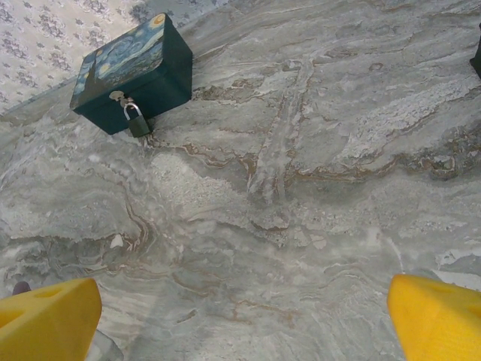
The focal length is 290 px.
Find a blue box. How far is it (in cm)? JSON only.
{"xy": [131, 68], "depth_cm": 40.9}
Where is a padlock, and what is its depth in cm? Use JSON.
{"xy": [138, 120], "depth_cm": 43.4}
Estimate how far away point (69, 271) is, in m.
0.389
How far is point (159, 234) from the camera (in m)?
0.352
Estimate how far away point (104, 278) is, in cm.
35.8
